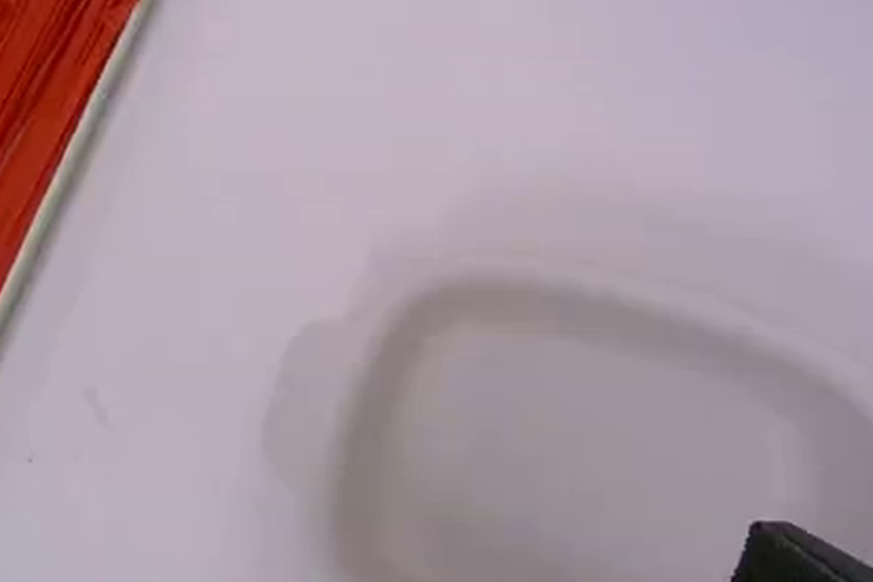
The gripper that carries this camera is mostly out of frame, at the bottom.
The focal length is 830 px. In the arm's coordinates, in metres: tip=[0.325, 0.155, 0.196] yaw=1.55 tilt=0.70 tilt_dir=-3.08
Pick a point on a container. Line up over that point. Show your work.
Container: at (609, 477)
Spot straight below the gripper: (383, 509)
Gap right in the image: about 0.086 m
Gap up in the image: about 0.012 m
Image right, in the arm's axes = (cos(yaw), sin(yaw)) = (cos(1.55), sin(1.55)) = (0.021, 1.000)
Image up, in the arm's axes = (-sin(yaw), cos(yaw)) = (-1.000, 0.021)
Move = gap right * image right + gap up * image up = 0.086 * (0.021, 1.000) + 0.012 * (-1.000, 0.021) = (-0.010, 0.086) m
Goal = tip + move = (0.325, 0.155) + (-0.010, 0.086) = (0.315, 0.241) m
Distance to move = sqrt((-0.010)^2 + 0.086^2) = 0.087 m
Lined up already (within 0.02 m)? 0.087 >= 0.02, so no
